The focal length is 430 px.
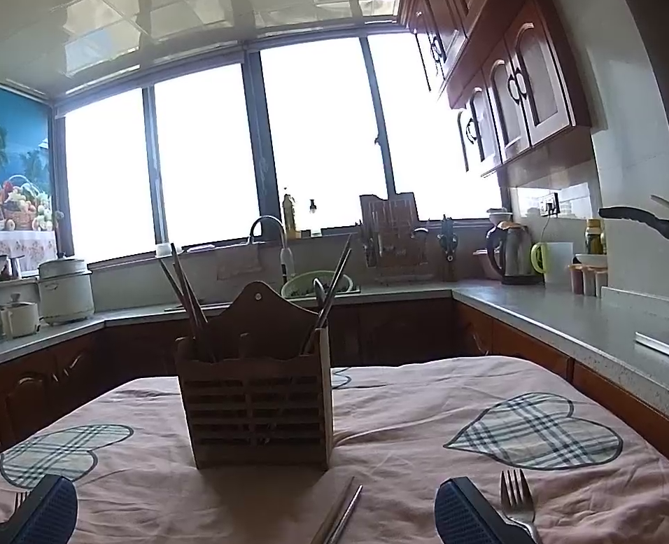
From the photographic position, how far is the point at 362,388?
2.115 feet

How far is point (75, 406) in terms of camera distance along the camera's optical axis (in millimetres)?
1356

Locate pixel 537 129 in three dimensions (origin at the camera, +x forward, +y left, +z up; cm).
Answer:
(123.0, -66.2, 47.7)

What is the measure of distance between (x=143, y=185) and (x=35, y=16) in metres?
1.246

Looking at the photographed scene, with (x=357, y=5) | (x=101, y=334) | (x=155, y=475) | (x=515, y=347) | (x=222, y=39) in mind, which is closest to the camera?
(x=155, y=475)

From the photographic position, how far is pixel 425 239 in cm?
199.0

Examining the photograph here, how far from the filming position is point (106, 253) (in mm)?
2403

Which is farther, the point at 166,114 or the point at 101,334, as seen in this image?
the point at 166,114

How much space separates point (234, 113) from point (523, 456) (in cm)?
239.7

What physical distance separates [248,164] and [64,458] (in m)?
2.149

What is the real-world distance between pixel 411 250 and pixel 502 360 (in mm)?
1293

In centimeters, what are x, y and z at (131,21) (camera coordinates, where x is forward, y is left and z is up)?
(177.3, 93.9, 135.2)

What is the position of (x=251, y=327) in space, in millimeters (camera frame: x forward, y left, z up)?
(456, 89, -59)

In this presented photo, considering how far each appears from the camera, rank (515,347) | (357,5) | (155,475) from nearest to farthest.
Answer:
(155,475) → (515,347) → (357,5)

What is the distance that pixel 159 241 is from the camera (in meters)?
2.377

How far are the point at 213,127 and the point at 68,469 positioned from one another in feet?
7.554

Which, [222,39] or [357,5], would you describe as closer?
[357,5]

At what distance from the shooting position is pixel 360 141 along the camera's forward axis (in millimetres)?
2352

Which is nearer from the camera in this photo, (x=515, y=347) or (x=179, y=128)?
(x=515, y=347)

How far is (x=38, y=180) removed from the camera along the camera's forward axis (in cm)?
213.8

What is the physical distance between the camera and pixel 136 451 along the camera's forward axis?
43.4 cm

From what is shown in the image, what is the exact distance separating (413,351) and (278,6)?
184.8 centimetres

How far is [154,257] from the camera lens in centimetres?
229.0
